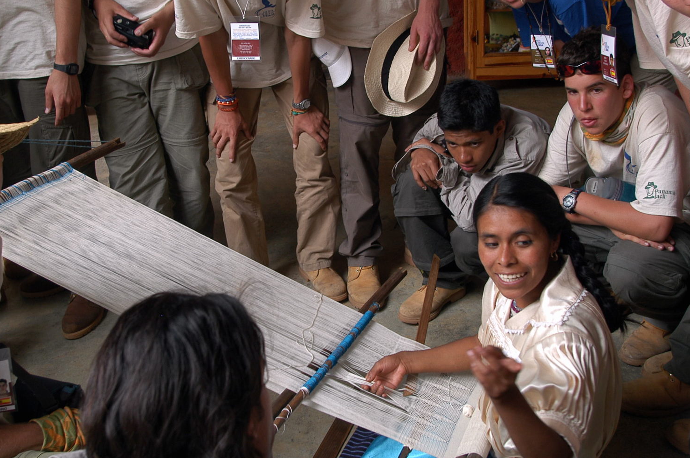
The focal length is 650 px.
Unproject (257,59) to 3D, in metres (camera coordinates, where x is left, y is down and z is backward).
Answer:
(0.34, -0.66, -2.50)

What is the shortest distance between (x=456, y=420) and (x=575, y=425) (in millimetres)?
355

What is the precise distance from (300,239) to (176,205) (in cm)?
59

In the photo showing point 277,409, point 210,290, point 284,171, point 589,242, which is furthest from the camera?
point 284,171

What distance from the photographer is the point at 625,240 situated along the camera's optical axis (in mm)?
2120

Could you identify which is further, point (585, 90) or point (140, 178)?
point (140, 178)

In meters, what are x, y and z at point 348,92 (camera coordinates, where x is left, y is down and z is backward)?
(-0.02, -0.57, -2.67)

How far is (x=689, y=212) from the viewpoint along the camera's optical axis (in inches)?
83.0

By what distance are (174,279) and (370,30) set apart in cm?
136

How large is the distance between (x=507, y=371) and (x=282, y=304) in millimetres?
860

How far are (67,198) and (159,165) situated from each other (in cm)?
92

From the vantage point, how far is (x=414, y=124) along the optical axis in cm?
275

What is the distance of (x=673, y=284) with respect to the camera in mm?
2065

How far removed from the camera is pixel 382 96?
2587 millimetres

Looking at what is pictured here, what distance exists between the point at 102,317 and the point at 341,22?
160 centimetres

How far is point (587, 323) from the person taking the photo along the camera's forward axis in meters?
1.35

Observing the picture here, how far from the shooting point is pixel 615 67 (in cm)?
194

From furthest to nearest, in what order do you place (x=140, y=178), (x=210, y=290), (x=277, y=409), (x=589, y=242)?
(x=140, y=178), (x=589, y=242), (x=210, y=290), (x=277, y=409)

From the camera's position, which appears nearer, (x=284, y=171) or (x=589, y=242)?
(x=589, y=242)

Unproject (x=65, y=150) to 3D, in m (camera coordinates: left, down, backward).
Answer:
(1.16, -0.33, -2.63)

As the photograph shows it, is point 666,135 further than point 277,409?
Yes

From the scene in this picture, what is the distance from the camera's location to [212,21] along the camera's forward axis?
2.37 meters

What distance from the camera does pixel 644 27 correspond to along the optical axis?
1878 millimetres
